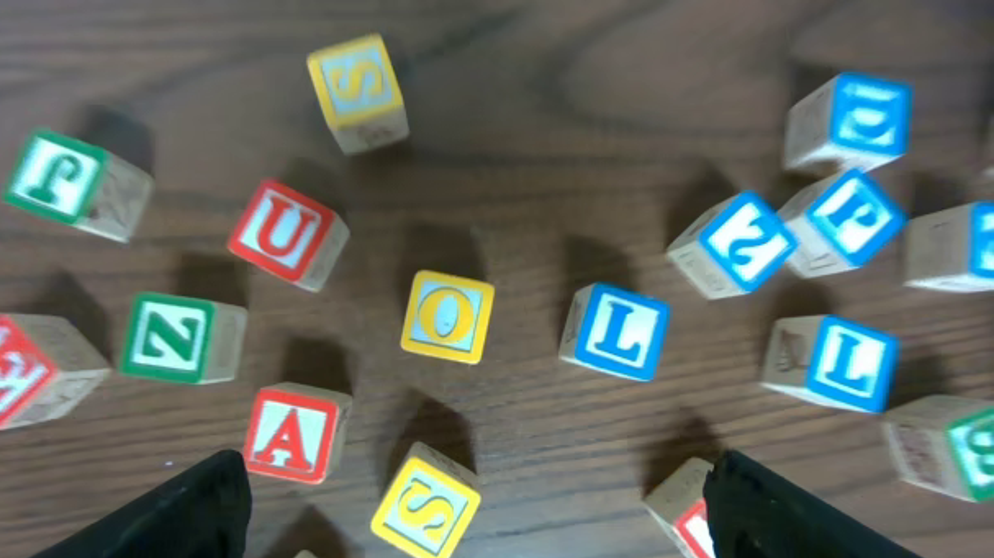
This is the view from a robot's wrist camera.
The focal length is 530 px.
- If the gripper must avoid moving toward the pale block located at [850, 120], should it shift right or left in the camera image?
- left
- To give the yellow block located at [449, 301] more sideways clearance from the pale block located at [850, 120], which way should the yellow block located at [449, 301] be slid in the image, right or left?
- left
